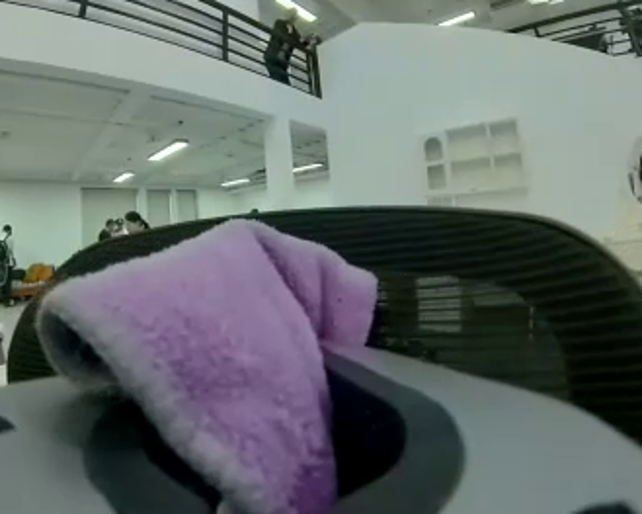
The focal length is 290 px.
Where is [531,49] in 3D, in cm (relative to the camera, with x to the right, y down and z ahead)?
(198.6, -174.1, 196.4)

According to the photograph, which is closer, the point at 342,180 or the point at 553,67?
the point at 553,67

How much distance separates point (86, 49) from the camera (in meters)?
1.340

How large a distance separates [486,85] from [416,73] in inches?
29.34

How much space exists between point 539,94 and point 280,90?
2575 mm

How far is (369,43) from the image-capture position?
2.883 metres

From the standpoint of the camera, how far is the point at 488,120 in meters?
2.296

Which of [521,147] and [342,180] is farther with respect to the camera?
[342,180]

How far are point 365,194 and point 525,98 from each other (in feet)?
6.126

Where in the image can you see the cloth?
(227,362)

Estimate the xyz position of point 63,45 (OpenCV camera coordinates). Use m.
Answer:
(-1.747, -1.351, 1.205)

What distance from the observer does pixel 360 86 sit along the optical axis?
10.061 ft

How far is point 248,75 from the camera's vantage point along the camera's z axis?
2.497 m

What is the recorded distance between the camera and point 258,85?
2.607 meters

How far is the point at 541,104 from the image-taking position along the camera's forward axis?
2025 millimetres

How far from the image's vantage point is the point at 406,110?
276.0 cm

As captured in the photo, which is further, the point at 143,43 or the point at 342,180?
the point at 342,180

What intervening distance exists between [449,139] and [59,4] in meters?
3.562
